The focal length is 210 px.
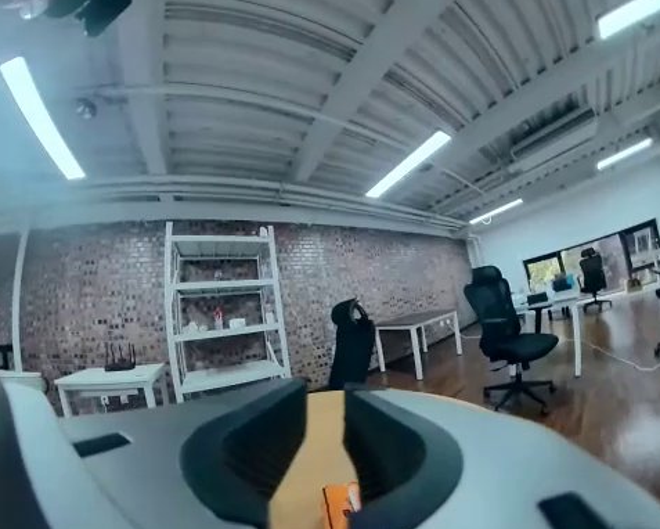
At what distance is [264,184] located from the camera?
7.134ft

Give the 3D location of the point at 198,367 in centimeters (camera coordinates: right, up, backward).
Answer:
(-136.8, -106.8, -180.2)

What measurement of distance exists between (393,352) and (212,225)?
3.104m

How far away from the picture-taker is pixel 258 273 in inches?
94.00

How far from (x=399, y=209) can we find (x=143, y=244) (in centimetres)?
362.1

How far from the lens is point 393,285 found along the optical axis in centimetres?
338.5

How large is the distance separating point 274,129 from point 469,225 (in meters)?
4.469

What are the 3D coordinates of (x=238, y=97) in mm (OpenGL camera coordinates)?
(-617, 1151, -1142)

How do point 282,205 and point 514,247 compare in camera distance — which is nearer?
point 282,205

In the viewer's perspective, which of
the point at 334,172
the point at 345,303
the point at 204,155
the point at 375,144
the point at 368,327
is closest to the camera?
the point at 368,327

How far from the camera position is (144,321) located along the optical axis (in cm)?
165.1

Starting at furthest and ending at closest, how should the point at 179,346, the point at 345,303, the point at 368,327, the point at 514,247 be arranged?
the point at 514,247
the point at 179,346
the point at 345,303
the point at 368,327

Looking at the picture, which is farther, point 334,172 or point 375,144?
point 334,172

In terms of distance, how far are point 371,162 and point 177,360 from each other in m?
3.287

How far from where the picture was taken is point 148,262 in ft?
5.966

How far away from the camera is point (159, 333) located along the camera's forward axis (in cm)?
169.9

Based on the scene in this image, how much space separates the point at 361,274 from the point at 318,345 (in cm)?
123.3

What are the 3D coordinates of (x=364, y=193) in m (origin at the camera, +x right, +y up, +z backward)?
(0.590, 1.218, -3.438)

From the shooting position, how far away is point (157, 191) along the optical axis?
69.41 inches

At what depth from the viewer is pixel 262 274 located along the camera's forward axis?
239.8 cm

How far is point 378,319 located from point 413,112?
107.46 inches

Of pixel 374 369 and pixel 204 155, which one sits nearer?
pixel 204 155

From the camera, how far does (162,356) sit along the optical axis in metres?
1.646
